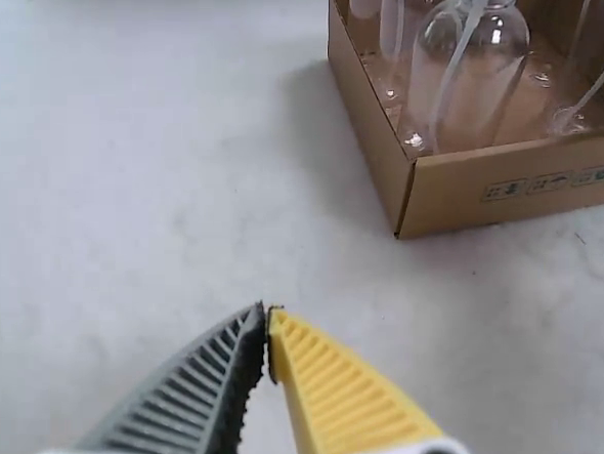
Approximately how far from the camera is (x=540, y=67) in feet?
1.223

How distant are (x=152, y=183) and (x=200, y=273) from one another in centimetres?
8.1

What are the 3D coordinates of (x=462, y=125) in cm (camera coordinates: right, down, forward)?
(9.9, -6.3, 28.7)

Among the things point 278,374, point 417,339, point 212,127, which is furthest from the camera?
point 212,127

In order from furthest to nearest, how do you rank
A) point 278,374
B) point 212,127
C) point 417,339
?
point 212,127 → point 417,339 → point 278,374

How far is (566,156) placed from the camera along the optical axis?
0.792 ft

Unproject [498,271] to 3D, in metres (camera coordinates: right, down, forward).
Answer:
(0.108, 0.024, 0.258)

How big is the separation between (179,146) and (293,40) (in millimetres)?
148

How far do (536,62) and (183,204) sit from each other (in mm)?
302

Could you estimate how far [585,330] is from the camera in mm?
237

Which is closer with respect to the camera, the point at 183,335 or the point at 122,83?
the point at 183,335

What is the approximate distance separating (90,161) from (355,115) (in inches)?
7.44

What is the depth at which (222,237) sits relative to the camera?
0.928 feet

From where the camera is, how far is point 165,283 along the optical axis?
263 mm

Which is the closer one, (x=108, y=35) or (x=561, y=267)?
(x=561, y=267)

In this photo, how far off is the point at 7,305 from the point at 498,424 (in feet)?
0.870

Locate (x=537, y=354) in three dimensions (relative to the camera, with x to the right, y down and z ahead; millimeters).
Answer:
(117, 63, 232)

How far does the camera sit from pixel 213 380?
0.099m

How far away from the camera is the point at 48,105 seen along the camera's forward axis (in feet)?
1.196

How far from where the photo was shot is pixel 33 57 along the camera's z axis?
405 mm

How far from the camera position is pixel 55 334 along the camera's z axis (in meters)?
0.248

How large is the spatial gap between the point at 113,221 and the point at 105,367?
96 mm

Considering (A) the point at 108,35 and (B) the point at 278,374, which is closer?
(B) the point at 278,374
